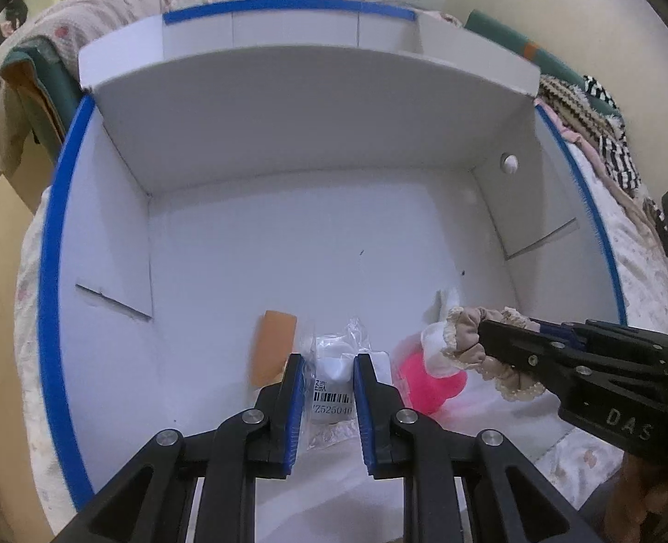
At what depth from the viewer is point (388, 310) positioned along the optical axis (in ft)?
0.698

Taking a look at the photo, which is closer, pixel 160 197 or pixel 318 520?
pixel 318 520

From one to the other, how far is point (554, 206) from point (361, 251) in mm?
178

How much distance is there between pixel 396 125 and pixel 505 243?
6.36 inches

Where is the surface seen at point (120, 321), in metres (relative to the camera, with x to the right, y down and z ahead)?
(-0.123, 0.027, 0.128)

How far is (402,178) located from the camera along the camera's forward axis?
0.836 ft

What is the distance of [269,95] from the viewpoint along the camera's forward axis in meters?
0.151

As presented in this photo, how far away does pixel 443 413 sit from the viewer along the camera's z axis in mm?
190

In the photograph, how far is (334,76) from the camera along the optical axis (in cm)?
14.7

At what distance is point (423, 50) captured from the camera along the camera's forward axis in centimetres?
29.9

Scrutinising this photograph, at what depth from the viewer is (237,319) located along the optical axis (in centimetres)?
19.0

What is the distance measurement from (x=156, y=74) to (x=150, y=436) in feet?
0.684

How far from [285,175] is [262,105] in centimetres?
7.9

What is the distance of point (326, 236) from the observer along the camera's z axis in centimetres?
22.1

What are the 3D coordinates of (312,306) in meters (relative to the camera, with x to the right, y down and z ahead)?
(-0.015, 0.025, 0.203)

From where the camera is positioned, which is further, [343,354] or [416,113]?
[416,113]

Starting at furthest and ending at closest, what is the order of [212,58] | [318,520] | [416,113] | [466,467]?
[416,113], [318,520], [212,58], [466,467]

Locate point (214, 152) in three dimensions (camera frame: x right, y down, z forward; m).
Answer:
(-0.087, -0.089, 0.184)

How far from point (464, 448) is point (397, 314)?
15.1 cm

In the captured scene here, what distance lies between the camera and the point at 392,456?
2.54 inches

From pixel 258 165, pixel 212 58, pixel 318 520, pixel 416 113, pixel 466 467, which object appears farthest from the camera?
pixel 258 165

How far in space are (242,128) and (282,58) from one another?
6.1 cm

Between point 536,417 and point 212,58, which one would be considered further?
point 536,417
